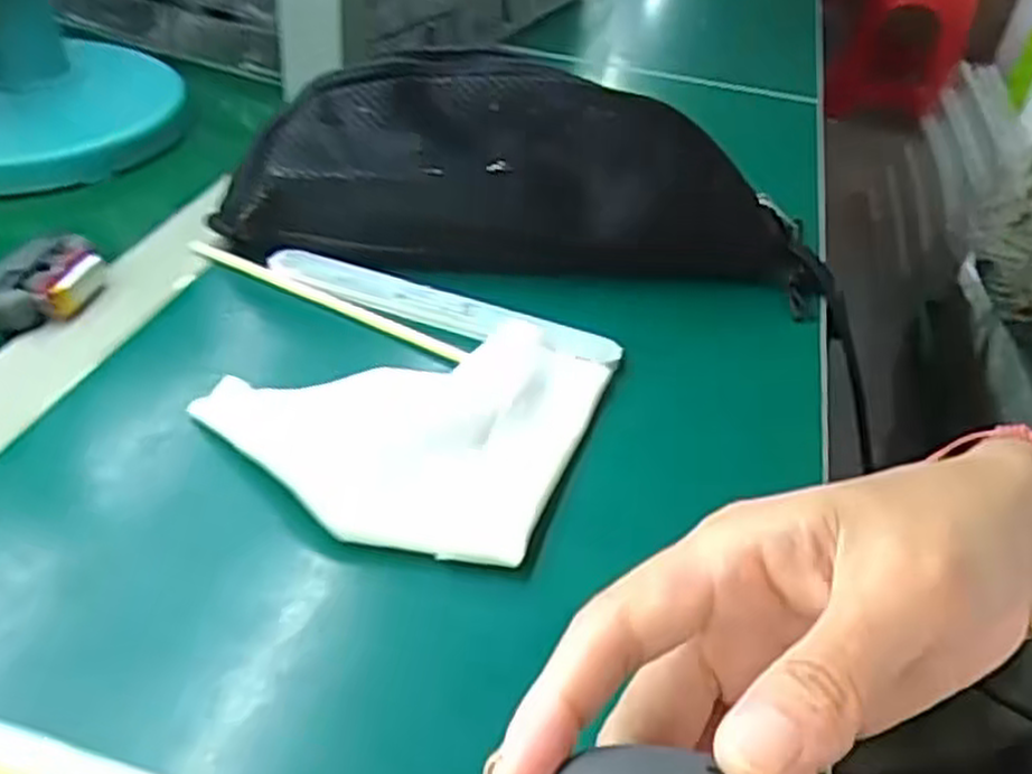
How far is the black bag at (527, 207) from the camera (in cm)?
44.5
